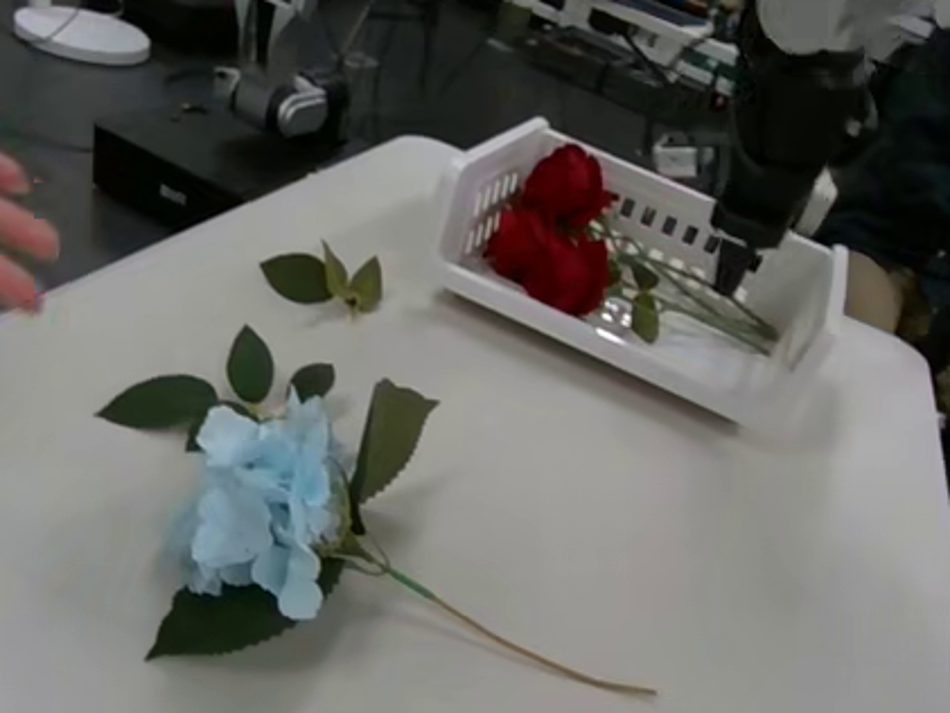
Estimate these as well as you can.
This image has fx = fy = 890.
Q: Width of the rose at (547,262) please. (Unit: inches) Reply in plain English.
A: roughly 2.5 inches
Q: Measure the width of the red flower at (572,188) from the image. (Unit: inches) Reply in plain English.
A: The red flower at (572,188): about 3.0 inches.
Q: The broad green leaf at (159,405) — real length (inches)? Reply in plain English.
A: Looks like 2.8 inches.
